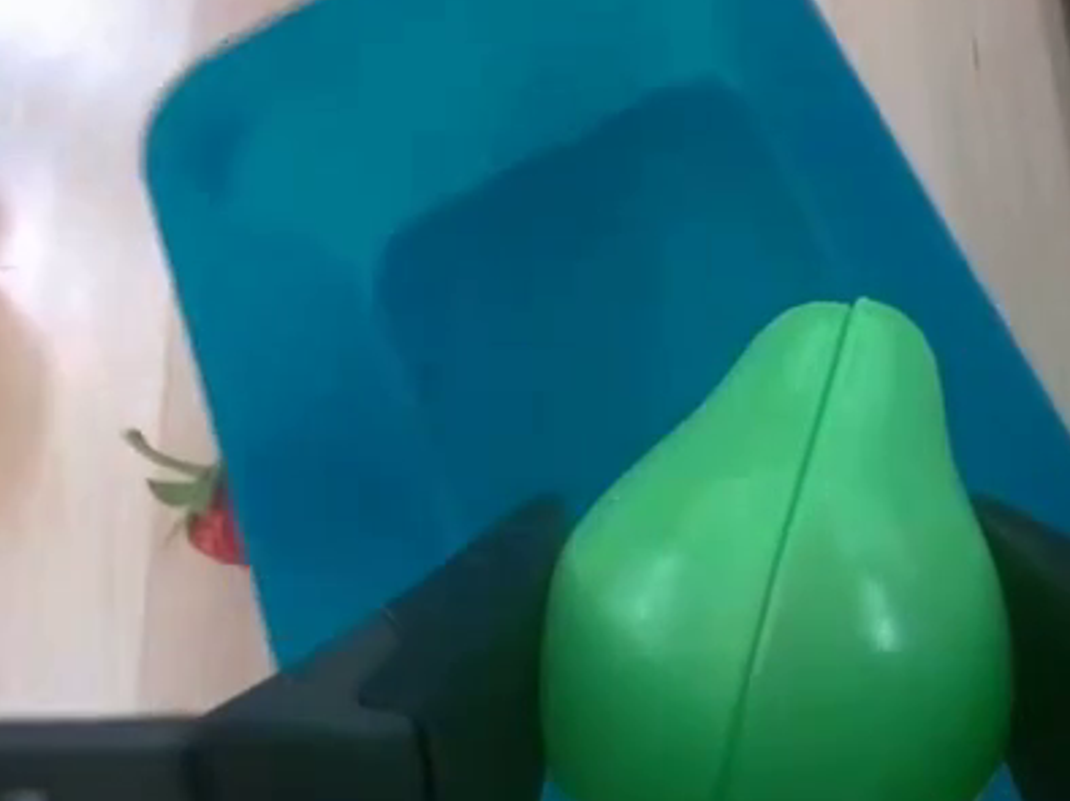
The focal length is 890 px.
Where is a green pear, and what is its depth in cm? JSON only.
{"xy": [780, 677], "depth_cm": 7.5}
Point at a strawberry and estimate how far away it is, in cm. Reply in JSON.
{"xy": [194, 495], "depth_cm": 22.1}
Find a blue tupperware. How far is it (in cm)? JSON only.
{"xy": [520, 172], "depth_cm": 21.4}
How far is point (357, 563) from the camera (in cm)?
16.6
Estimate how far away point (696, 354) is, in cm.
20.5
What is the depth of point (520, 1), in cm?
18.4
